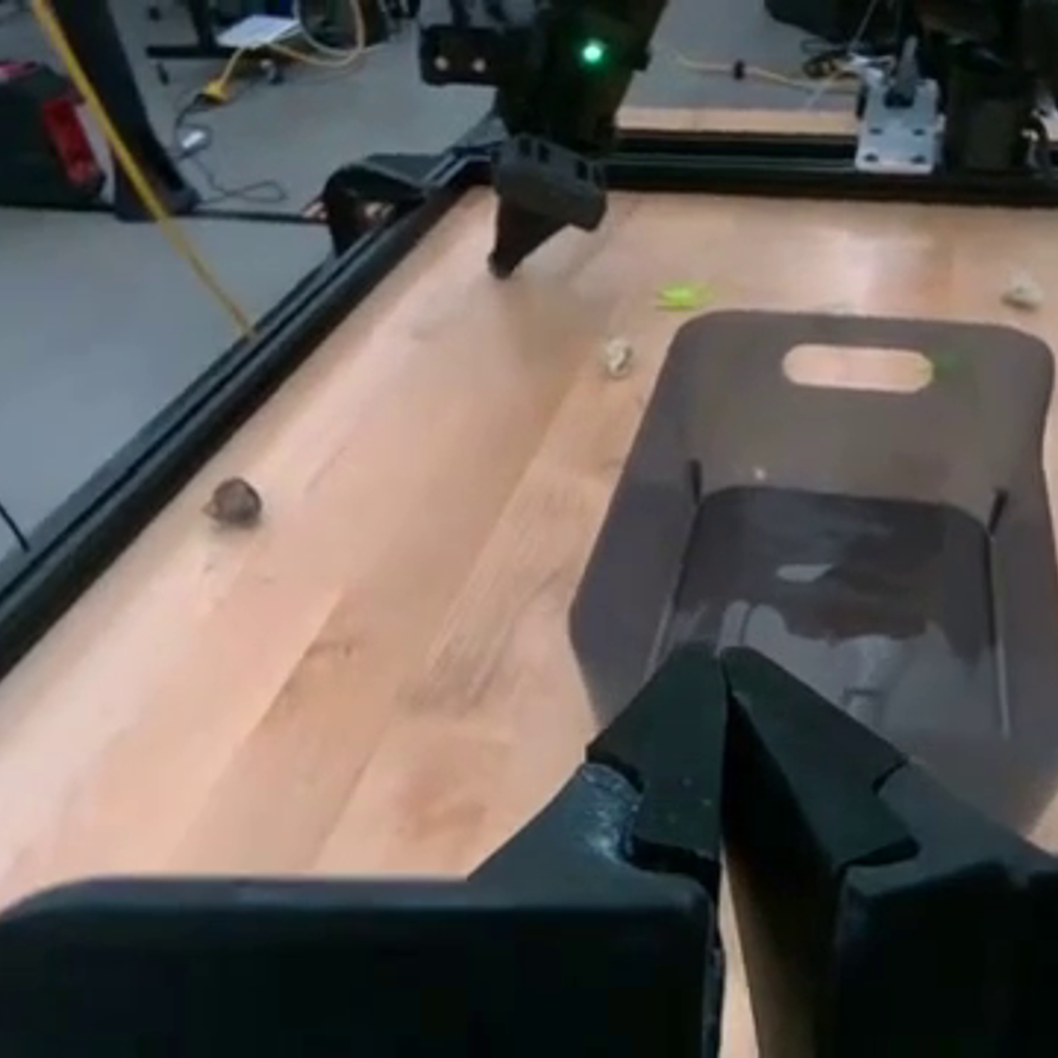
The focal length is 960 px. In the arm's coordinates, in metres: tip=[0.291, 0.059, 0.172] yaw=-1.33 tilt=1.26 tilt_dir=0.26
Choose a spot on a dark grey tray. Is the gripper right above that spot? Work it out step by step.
Dark grey tray: at (859, 530)
Going straight down, the gripper lands: below the image
Offset right in the image ~ 0.081 m
Offset up in the image ~ 0.242 m
Image right, in the arm's axes = (cos(yaw), sin(yaw)) = (cos(-1.33), sin(-1.33)) = (0.238, -0.971)
Image up, in the arm's axes = (-sin(yaw), cos(yaw)) = (0.971, 0.238)
Move = offset right * image right + offset up * image up = 0.081 * (0.238, -0.971) + 0.242 * (0.971, 0.238) = (0.254, -0.021) m
New position = tip + move = (0.291, 0.059) + (0.254, -0.021) = (0.545, 0.038) m
Length of the move = sqrt(0.254**2 + (-0.021)**2) = 0.255 m
Lined up (within 0.02 m)? 0.255 >= 0.02, so no
